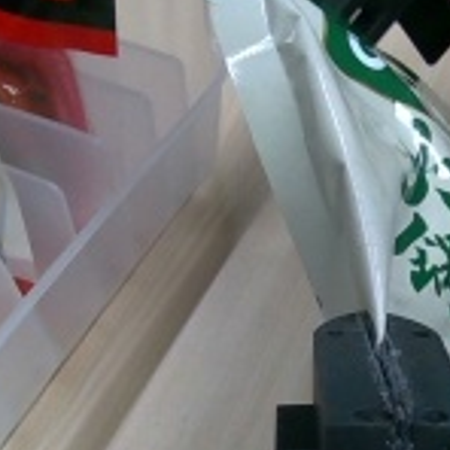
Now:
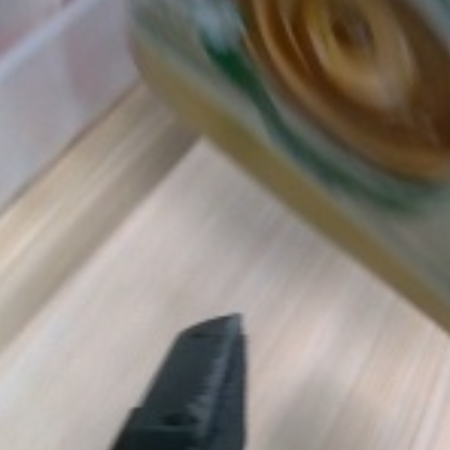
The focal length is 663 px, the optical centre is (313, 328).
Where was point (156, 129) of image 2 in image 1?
[130, 342]
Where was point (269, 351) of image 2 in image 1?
out of view
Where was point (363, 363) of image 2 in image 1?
out of view
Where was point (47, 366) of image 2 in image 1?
out of view
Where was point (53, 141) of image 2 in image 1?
[38, 379]
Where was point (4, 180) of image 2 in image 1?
out of view
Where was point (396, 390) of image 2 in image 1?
out of view
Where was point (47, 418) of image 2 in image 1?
out of view
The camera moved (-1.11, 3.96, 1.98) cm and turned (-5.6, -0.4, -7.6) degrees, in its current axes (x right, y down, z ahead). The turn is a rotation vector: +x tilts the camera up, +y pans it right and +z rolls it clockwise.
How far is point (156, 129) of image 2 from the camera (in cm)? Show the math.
Match in image 1: (130, 342)
Lens distortion: small
Corrected for the turn = (130, 342) rotated by (5.6, 0.4, 7.6) degrees = (138, 253)
Shift in y = 253 - 129 = 124 px
Pixels from centre = 253 - 328 = -75 px
Depth = (focal length * move down - pixels from centre * move ahead) / shift = (663 * 3.96 - (-75) * 1.98) / 124 = (2625.48 - (-148.5)) / 124 = 2773.98 / 124 = 22.4 cm
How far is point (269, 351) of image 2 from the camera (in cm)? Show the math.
Match in image 1: out of view, so can't triangulate
Depth ~ 18.7 cm
